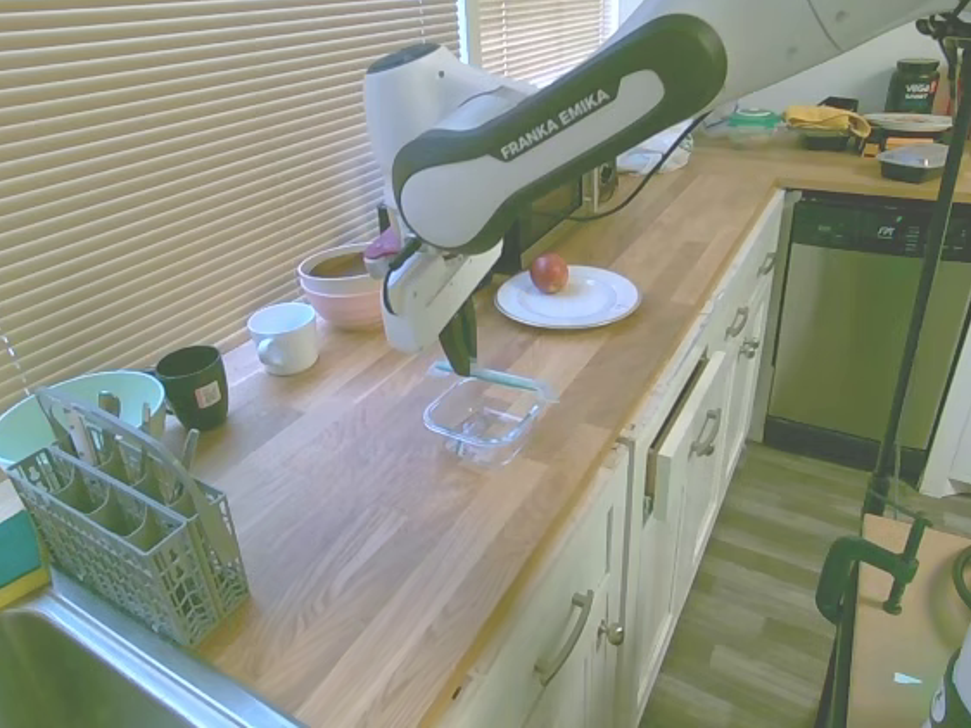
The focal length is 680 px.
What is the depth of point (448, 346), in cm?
75.0
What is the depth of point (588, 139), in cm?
43.6
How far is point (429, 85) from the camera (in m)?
0.560
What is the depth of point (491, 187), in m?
0.474
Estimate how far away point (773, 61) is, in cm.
40.5
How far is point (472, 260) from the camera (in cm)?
71.4
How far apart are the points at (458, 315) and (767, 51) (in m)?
0.405
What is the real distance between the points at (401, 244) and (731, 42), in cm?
35.5
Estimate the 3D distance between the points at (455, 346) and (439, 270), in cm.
11.8
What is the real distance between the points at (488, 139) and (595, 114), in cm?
7.5
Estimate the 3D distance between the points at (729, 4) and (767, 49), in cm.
3.5
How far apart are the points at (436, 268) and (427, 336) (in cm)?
6.5
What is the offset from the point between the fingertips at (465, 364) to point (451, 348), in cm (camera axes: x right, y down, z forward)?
-1.5, -1.9, -2.7
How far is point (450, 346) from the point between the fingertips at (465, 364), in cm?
3.9
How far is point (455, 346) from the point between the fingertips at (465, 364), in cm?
4.1
